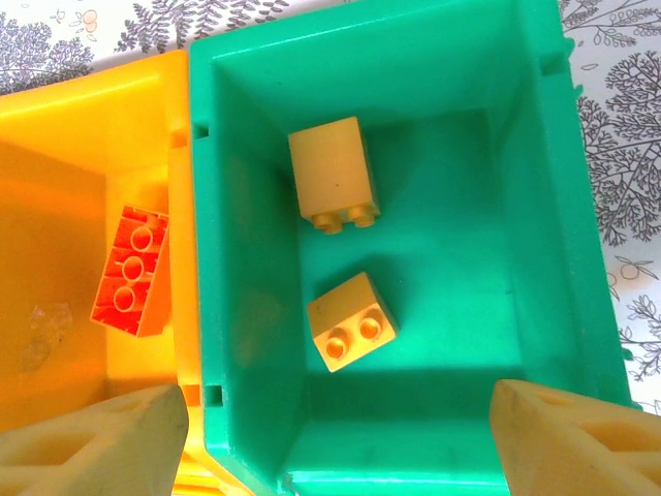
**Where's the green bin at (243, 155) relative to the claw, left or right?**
Left.

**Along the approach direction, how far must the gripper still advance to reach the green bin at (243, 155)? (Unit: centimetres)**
8.5 cm.

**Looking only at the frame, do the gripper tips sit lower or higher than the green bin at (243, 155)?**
Lower.

